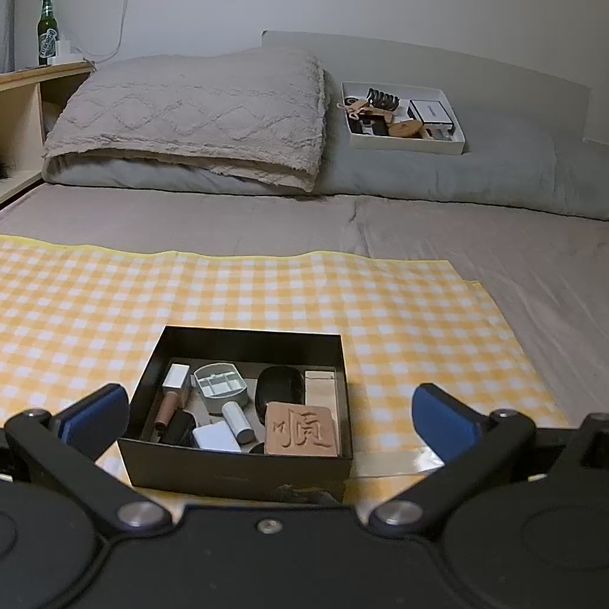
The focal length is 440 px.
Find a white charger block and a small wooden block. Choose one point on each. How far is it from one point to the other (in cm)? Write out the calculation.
White charger block: pixel (210, 437), depth ≈ 40.0 cm
Small wooden block: pixel (295, 429), depth ≈ 39.4 cm
Difference in the image plane ≈ 8.2 cm
Depth difference = 40.0 − 39.4 = 0.6 cm
Total distance = √(difference in the image plane² + depth difference²) = √(8.2² + 0.6²) = 8.2 cm
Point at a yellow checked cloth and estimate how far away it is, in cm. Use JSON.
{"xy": [28, 322], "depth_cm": 57.0}
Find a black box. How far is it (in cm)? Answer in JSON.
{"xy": [157, 467], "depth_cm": 34.8}
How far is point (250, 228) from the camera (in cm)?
91.0
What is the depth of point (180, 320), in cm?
62.1
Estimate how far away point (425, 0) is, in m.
1.138
